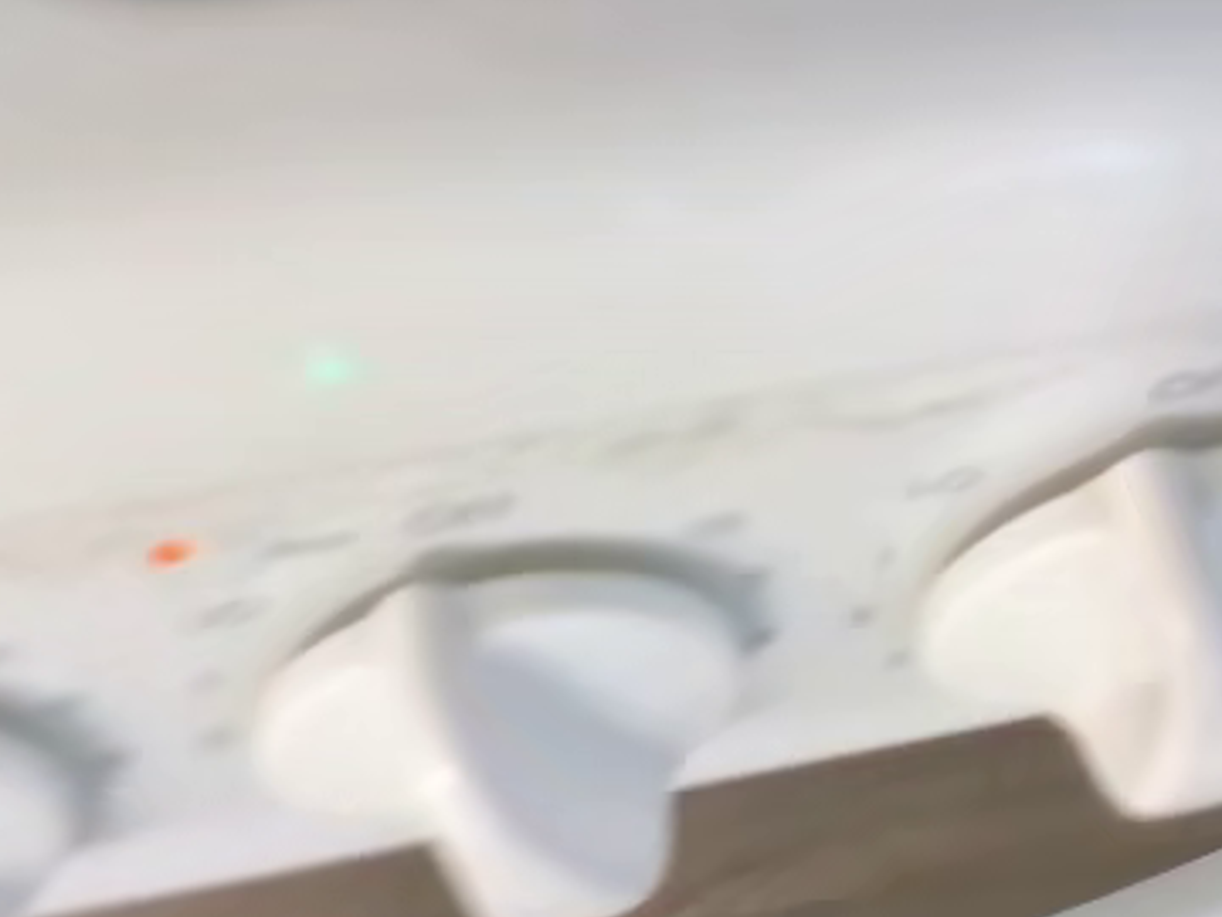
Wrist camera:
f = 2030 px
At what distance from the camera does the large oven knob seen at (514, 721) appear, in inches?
7.4 in
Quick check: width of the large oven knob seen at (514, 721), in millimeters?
30 mm
